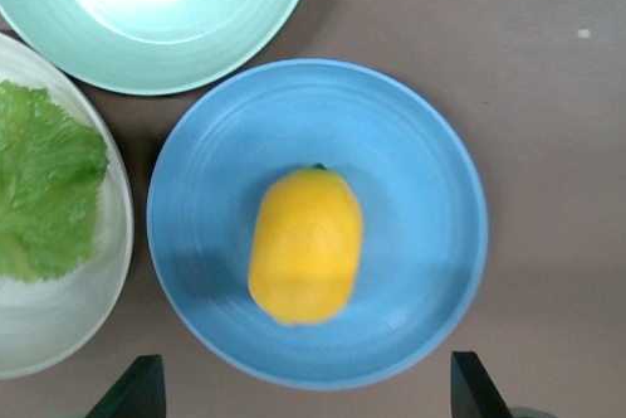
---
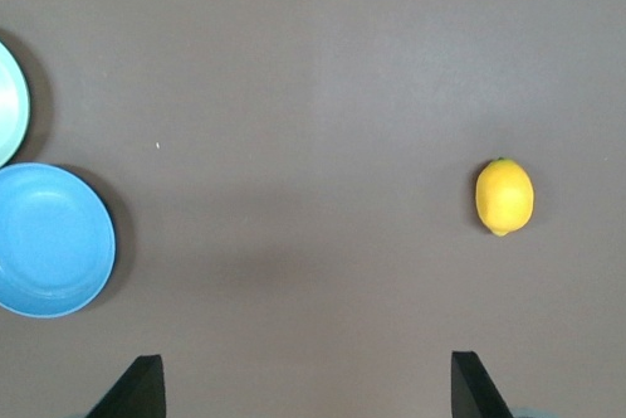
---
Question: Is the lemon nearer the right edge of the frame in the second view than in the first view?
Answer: yes

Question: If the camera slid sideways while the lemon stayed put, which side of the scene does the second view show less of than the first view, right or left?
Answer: right

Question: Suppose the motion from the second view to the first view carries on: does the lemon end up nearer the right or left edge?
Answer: left

